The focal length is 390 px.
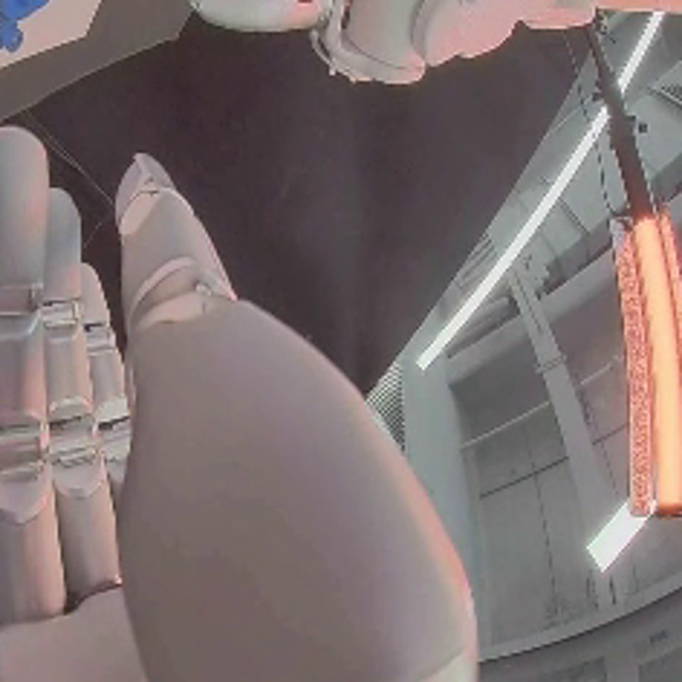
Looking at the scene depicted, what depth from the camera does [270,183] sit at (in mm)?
1096

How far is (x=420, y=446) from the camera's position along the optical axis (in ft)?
7.50

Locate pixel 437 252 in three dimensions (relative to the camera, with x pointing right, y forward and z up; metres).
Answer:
(0.340, 1.360, 0.237)

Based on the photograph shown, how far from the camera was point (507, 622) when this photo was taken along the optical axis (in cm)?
225.0

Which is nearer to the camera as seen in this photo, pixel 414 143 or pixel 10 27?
pixel 10 27

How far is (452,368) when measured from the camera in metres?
2.95

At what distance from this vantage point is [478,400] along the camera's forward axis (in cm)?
304.4

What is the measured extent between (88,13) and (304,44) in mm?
782

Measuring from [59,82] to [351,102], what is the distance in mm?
870

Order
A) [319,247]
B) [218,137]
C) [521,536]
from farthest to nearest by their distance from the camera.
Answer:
[521,536], [319,247], [218,137]

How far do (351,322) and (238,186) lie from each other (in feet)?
1.79

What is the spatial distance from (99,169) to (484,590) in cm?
289.6

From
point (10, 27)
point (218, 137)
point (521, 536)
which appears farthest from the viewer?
point (521, 536)

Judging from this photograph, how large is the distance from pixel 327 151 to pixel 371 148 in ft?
0.44

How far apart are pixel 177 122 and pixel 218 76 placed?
153 mm

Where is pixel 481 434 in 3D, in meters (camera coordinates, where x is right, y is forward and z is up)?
(1.071, 2.920, -0.541)

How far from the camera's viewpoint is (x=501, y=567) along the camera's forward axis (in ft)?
8.28

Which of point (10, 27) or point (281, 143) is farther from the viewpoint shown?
point (281, 143)

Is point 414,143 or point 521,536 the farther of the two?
point 521,536

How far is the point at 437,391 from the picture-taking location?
9.062 ft

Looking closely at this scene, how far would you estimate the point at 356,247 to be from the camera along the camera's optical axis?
126.4 centimetres

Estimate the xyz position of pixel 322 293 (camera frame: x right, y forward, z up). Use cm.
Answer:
(-6.0, 130.1, 12.5)

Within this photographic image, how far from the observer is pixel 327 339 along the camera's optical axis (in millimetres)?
1386
